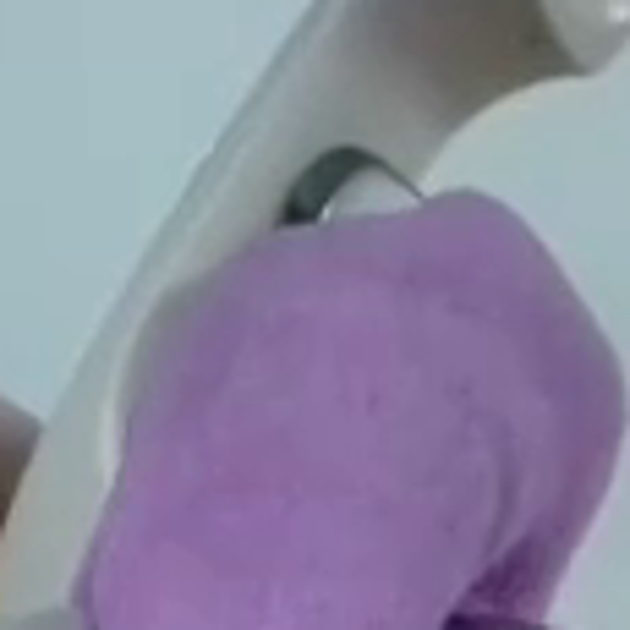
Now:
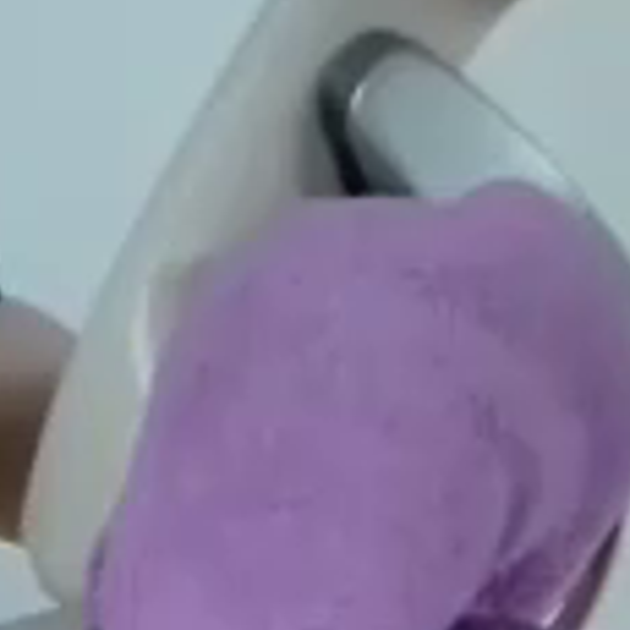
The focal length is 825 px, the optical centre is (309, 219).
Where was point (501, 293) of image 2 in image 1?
moved
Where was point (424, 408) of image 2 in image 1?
moved
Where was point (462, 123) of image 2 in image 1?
hidden
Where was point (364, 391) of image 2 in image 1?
moved
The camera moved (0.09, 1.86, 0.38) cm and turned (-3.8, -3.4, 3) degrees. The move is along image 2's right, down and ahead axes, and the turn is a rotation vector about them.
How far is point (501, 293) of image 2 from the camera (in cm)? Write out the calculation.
Match in image 1: it moved, so can't triangulate
Estimated depth ≈ 11.0 cm
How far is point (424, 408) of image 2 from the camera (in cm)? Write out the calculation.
Match in image 1: it moved, so can't triangulate
Estimated depth ≈ 9.9 cm
